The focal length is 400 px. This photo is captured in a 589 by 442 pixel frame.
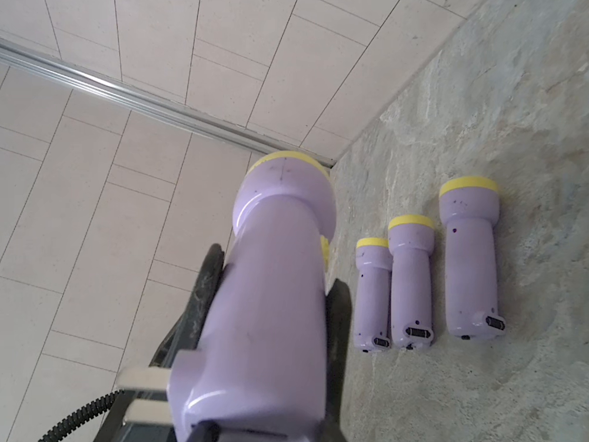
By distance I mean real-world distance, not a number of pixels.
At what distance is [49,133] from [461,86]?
0.69 metres

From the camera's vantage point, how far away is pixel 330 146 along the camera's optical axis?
0.80 metres

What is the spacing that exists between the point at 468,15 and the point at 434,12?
1.59 inches

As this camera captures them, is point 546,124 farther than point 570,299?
Yes

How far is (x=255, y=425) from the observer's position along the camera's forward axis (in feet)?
0.32

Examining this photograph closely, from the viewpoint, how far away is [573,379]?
26.5cm

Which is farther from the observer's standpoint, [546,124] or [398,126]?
[398,126]

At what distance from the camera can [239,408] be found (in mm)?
94

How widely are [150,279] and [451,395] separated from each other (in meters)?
0.53

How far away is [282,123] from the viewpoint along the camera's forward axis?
29.86 inches

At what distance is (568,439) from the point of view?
25.8 cm

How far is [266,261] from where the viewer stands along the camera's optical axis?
134 mm

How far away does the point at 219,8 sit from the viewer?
0.55 m

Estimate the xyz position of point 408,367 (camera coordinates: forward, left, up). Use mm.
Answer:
(424, -115, -141)

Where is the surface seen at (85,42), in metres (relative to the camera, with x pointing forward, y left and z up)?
(0.654, 0.368, 0.290)

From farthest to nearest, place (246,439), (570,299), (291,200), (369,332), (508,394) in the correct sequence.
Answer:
(369,332) > (508,394) > (570,299) > (291,200) > (246,439)

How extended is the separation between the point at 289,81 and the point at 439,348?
17.73 inches

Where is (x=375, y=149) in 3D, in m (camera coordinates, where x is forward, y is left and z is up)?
(0.654, -0.127, 0.107)

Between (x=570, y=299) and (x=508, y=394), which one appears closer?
(x=570, y=299)

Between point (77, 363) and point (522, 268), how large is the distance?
2.126 ft

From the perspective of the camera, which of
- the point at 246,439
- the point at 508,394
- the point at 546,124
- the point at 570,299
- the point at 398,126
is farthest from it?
the point at 398,126

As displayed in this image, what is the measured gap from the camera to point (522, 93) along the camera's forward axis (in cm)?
37.5

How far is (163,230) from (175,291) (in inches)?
4.31
